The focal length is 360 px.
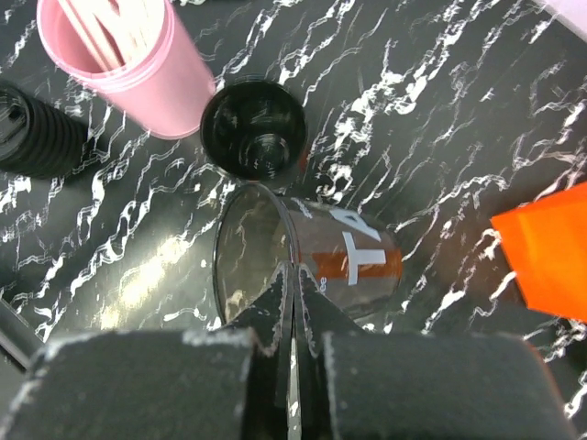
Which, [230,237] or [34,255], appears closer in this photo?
[230,237]

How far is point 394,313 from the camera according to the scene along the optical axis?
414 millimetres

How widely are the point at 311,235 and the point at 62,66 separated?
268 mm

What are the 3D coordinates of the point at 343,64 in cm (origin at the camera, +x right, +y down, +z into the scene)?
(5.6, -19.4, 43.5)

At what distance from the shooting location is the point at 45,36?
288 millimetres

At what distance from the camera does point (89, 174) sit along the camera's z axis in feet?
1.427

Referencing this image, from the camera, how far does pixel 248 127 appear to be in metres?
0.347

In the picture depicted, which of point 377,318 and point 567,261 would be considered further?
point 377,318

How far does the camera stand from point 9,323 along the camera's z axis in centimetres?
42.7

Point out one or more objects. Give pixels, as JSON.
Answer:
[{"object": "clear plastic cup", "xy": [312, 257]}]

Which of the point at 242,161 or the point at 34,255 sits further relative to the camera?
the point at 34,255

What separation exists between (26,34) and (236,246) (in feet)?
1.505

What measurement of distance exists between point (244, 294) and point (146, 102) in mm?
227

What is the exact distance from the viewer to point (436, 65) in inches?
16.99

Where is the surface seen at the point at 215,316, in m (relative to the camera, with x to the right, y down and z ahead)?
(-0.096, 0.109, 0.420)

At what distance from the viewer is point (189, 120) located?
16.07 inches

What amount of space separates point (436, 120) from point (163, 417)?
17.98 inches

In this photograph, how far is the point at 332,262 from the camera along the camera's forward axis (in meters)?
0.172
